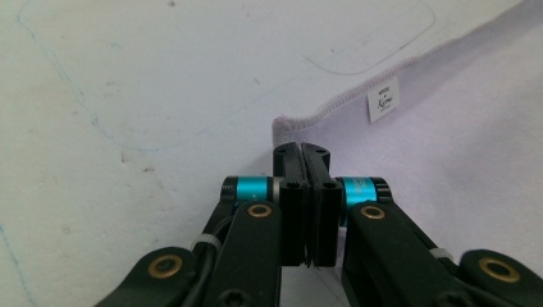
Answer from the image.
How far are the spot at (46, 145) and the spot at (357, 291) from each other? Answer in cm. Leave out the unit.
15.5
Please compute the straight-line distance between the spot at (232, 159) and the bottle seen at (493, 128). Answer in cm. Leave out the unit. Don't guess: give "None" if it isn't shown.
None
Locate the label with one point. Don't guess: give "None" if it isn't shown.
(383, 99)
How far off is the spot at (137, 179) from whoever took this picture? Answer in cm. Leave out the unit.
13.3
